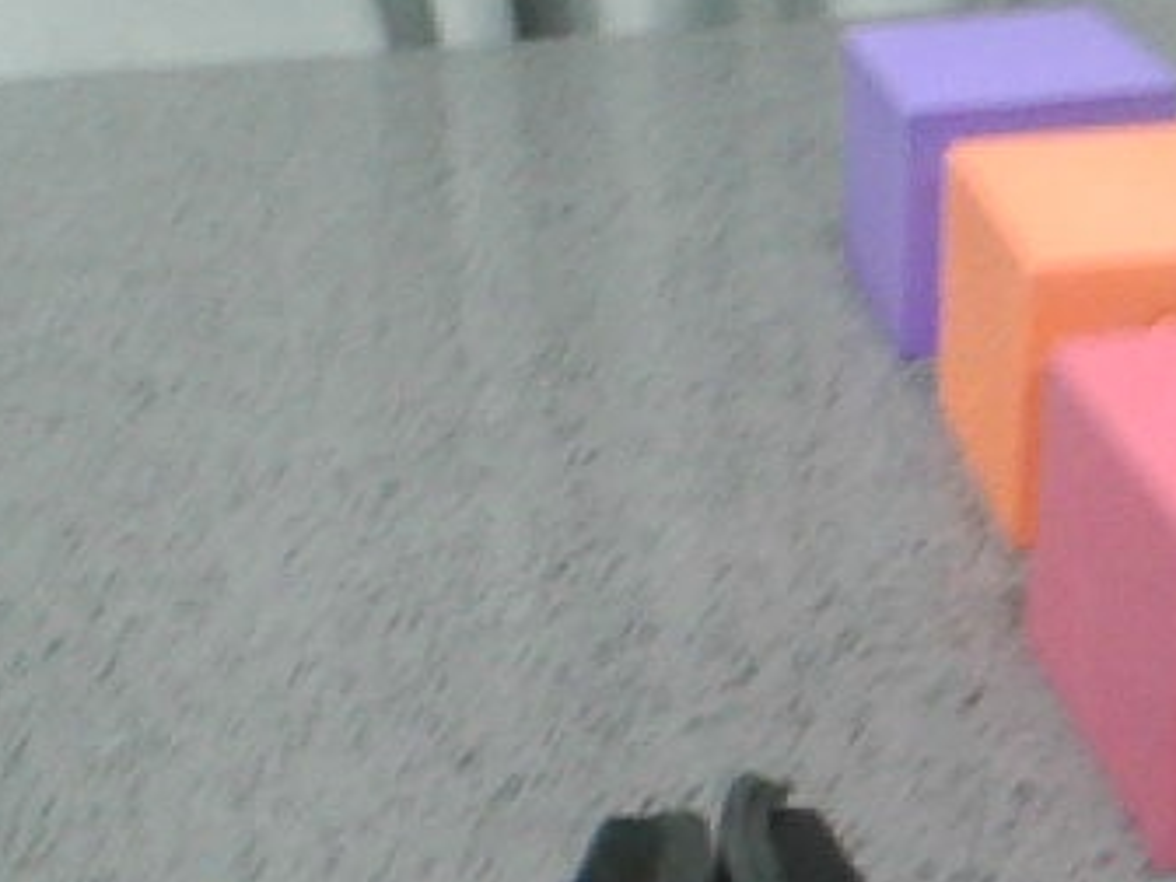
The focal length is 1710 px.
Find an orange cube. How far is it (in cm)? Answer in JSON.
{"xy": [1090, 229], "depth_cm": 29.9}
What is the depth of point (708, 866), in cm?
11.2
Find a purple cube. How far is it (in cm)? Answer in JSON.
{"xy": [932, 82], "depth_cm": 37.2}
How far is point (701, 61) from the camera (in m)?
0.582
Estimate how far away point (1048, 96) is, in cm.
36.3
